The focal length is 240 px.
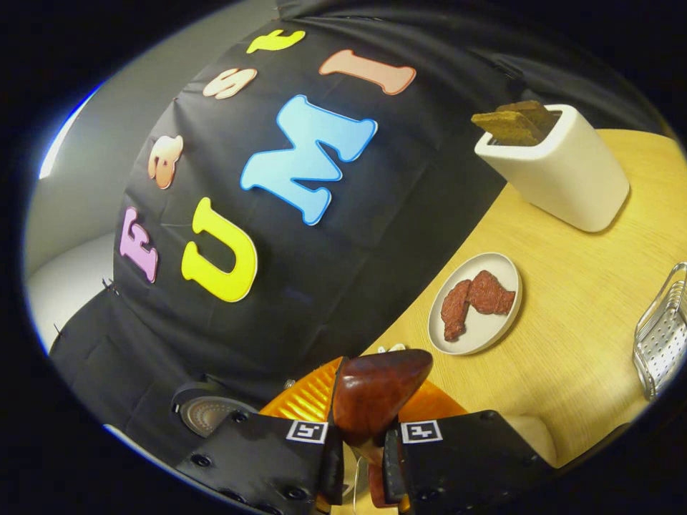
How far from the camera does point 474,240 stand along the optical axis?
48.7 cm

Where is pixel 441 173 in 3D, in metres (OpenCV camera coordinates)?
(0.259, -0.262, 0.546)

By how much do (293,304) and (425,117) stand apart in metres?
0.741

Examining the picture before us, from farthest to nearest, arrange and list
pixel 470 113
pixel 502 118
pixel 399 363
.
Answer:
pixel 470 113
pixel 502 118
pixel 399 363

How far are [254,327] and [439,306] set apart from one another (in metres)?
0.597

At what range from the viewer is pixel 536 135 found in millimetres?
150

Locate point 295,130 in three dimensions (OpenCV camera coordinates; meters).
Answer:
(-0.145, -0.412, 0.560)

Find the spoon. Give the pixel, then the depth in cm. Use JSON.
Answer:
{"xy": [377, 397], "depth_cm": 6.2}

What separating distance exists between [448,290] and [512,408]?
1.024 ft

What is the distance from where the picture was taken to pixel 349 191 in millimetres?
586

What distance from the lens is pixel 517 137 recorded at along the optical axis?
18.3cm

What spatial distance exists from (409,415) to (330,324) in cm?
64.4

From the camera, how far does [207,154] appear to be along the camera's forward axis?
597 mm

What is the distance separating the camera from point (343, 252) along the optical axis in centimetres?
62.6

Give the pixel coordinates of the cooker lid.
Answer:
(209, 411)

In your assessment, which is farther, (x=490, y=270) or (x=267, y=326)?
(x=267, y=326)

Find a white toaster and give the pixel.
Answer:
[563, 168]

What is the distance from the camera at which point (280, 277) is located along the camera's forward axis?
66.2cm

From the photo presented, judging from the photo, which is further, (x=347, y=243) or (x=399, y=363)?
(x=347, y=243)

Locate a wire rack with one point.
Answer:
[667, 329]

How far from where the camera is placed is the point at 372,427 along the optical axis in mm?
62
